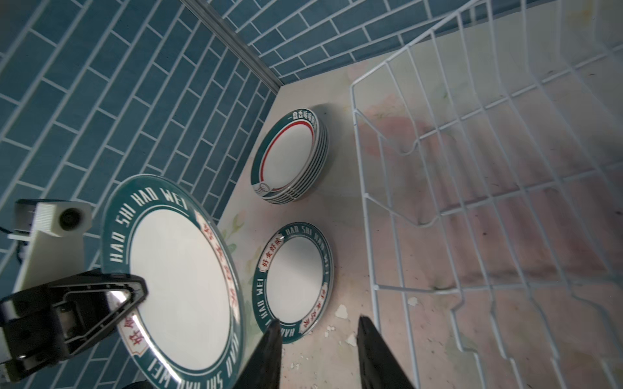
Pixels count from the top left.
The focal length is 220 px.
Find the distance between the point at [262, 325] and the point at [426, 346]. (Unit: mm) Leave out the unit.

249

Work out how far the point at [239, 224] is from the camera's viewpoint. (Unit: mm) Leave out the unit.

578

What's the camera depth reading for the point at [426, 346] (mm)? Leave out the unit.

240

